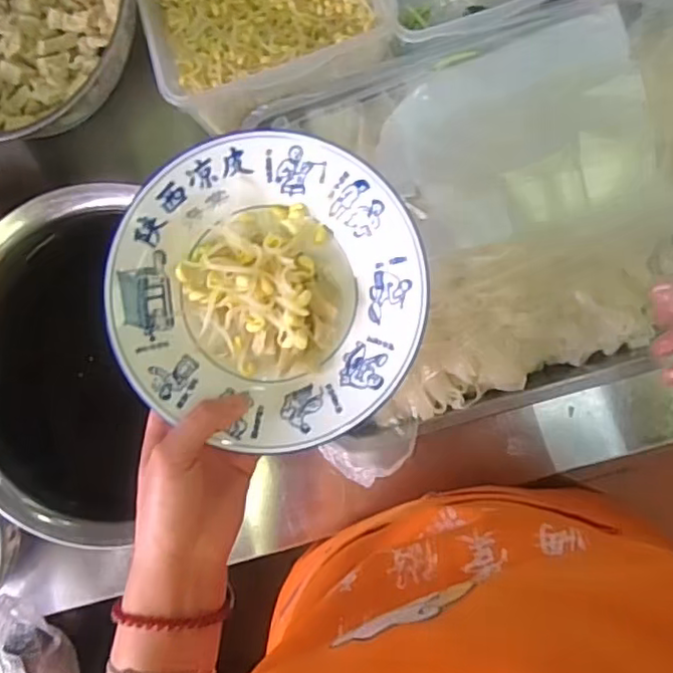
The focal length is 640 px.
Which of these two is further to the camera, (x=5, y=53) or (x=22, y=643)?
(x=22, y=643)

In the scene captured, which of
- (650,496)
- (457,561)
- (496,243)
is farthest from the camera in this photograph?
(650,496)

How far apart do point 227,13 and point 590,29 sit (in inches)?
12.92

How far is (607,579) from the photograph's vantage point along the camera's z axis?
26.7cm

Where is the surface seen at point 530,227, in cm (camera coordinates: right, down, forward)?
(15.8, -9.0, 53.2)

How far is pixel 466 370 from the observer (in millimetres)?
576

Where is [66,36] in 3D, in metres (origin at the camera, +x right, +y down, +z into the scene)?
(-0.264, -0.293, 0.604)

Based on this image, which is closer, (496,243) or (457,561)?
(457,561)

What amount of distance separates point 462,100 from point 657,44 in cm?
17.2

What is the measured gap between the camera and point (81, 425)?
0.558m

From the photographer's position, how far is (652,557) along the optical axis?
29.0cm

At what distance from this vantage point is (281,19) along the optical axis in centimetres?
61.8

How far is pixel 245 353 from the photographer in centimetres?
42.3

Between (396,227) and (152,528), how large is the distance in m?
0.239

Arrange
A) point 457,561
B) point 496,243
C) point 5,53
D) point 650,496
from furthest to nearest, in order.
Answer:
point 650,496
point 5,53
point 496,243
point 457,561

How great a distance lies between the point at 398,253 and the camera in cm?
41.3

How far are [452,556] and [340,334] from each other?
0.154m

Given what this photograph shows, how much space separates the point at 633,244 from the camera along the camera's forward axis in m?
0.579

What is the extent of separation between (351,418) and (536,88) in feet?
1.122

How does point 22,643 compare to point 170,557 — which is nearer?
point 170,557

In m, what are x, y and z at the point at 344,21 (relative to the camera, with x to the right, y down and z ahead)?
(0.007, -0.311, 0.624)

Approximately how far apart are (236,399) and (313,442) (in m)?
0.056

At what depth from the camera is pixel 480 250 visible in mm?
531
